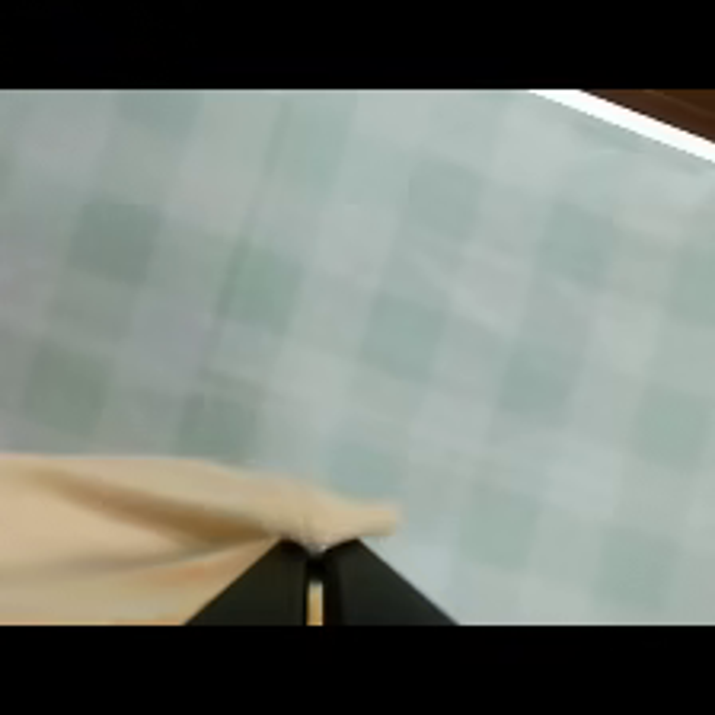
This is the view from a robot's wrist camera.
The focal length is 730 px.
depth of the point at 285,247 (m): 0.394
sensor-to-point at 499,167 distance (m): 0.410
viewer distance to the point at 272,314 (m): 0.392
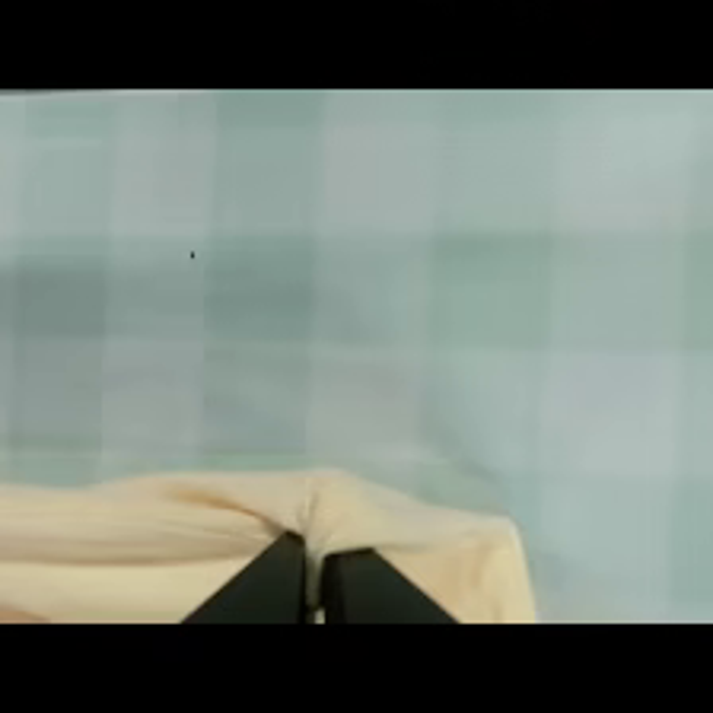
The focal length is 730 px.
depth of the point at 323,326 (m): 0.251
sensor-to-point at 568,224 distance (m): 0.234
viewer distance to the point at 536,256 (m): 0.236
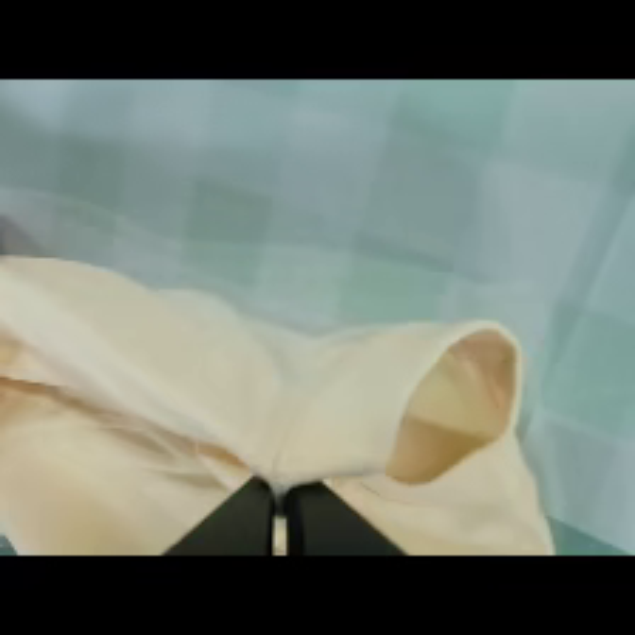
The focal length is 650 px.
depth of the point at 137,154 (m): 0.291
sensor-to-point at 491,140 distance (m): 0.221
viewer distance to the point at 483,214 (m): 0.230
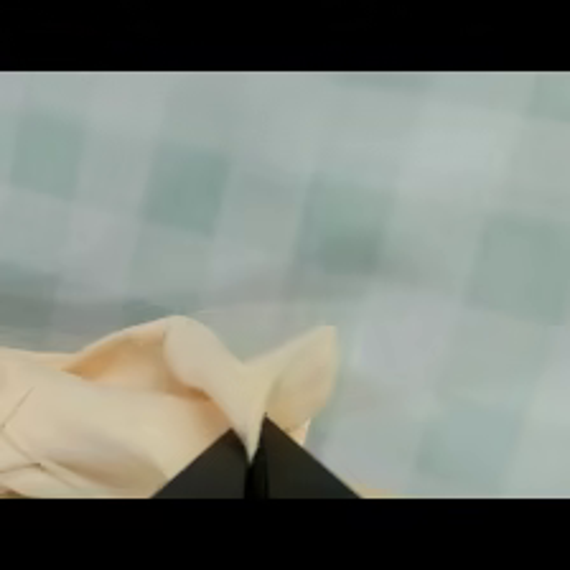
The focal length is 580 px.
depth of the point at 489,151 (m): 0.243
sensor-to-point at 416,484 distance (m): 0.268
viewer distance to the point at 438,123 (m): 0.247
